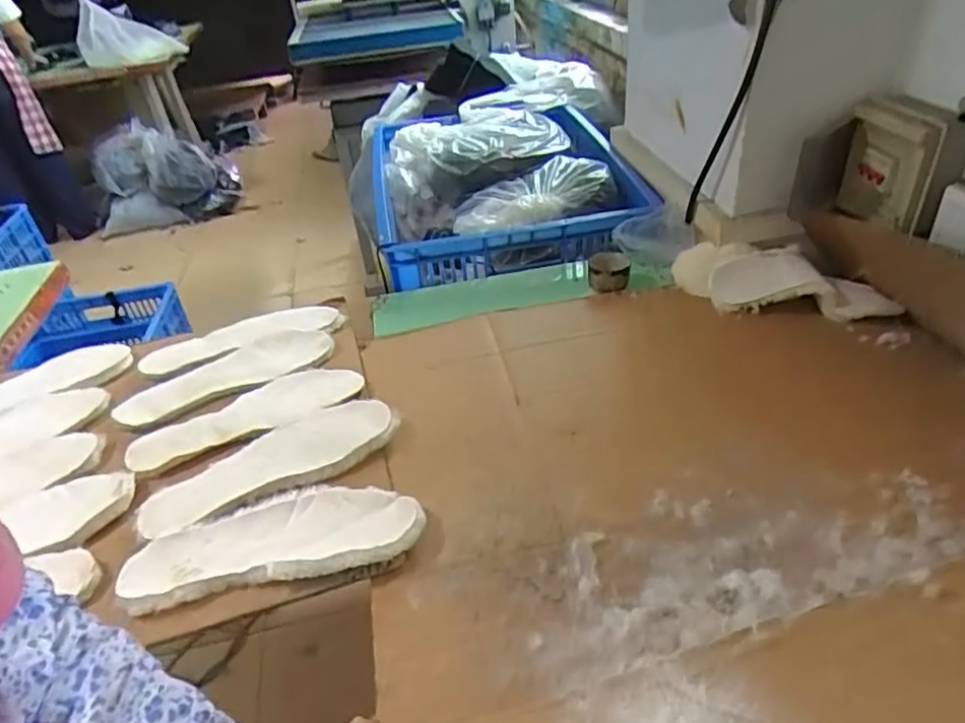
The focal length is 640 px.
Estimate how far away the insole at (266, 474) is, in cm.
70.6
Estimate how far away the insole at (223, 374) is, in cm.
85.6
